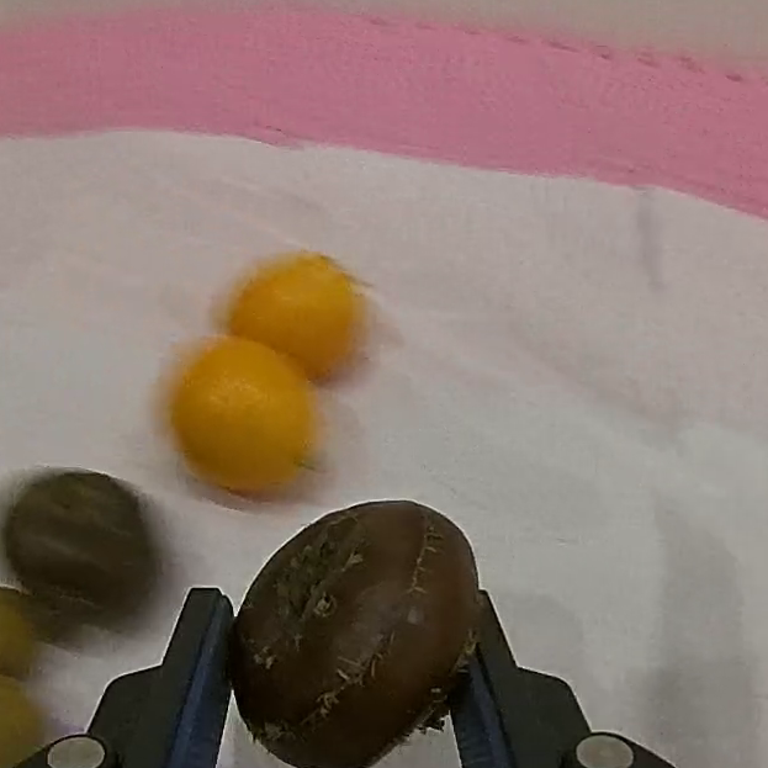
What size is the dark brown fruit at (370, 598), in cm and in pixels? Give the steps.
True size ~ 4.0 cm
Edges: (293, 764), (414, 505)
Size in the image = sqrt((414 - 293)**2 + (764 - 505)**2) = 286 px
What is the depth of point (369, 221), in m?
0.268
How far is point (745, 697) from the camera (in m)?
0.147
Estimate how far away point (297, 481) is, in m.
0.195
